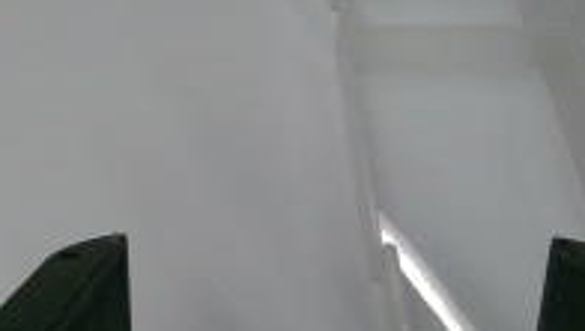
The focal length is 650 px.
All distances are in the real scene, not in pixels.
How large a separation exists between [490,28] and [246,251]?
12.1 centimetres

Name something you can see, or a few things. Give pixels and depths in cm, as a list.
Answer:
- case (473, 171): 19.7 cm

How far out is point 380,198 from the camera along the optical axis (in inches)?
7.45

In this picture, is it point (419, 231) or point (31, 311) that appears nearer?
point (31, 311)

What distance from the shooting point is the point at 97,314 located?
3.19 inches

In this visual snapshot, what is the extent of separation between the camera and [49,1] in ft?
0.755

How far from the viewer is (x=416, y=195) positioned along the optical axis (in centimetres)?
19.0

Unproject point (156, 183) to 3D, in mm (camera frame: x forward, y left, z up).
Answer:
(188, 40, -5)

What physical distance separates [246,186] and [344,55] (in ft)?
0.191

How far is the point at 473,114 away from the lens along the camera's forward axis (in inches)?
8.24

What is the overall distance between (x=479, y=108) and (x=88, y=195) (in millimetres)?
124

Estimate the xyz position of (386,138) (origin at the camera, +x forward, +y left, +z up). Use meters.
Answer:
(0.202, -0.029, 0.008)

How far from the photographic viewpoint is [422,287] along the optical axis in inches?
6.83

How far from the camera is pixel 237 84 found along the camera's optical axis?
21.2 centimetres

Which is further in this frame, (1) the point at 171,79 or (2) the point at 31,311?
(1) the point at 171,79

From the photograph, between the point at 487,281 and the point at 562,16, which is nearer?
the point at 487,281

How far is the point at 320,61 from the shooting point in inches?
8.63

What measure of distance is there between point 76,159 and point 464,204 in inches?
4.51
